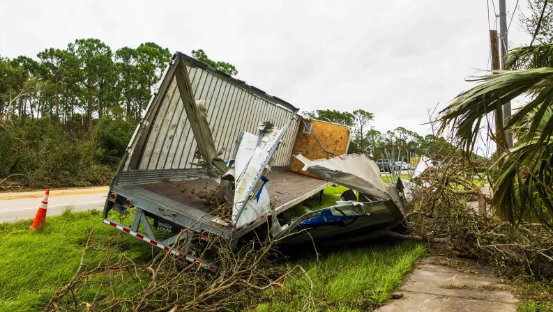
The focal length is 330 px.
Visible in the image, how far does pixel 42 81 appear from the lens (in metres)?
27.9

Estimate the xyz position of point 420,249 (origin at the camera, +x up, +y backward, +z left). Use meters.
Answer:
(-1.48, -5.25, -2.29)

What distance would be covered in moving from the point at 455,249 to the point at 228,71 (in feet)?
109

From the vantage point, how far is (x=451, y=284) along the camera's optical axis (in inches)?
155

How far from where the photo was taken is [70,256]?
4.06m

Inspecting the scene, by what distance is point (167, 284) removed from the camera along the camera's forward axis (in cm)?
268

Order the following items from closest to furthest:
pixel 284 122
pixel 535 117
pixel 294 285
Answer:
pixel 535 117, pixel 294 285, pixel 284 122

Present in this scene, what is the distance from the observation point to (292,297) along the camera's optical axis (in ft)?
10.2

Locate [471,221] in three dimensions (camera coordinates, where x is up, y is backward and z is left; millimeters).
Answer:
(-1018, -5117, -3015)

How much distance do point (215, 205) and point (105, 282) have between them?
147cm

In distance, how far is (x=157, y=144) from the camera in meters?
5.29

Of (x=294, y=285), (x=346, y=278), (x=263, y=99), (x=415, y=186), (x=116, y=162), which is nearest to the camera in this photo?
(x=294, y=285)

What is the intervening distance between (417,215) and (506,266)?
1.68m

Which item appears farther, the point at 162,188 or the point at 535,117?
the point at 162,188

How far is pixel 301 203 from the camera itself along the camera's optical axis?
27.8 ft

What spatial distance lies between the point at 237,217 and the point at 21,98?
3226cm

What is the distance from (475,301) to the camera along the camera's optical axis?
11.2 feet

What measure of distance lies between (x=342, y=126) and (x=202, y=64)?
6.47 metres

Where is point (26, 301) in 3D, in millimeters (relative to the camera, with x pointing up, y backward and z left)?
(-1266, -2871, 2169)

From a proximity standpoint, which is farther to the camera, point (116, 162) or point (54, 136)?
point (116, 162)

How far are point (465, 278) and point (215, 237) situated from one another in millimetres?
3193

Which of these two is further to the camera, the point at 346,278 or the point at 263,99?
the point at 263,99

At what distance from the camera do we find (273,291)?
10.6ft
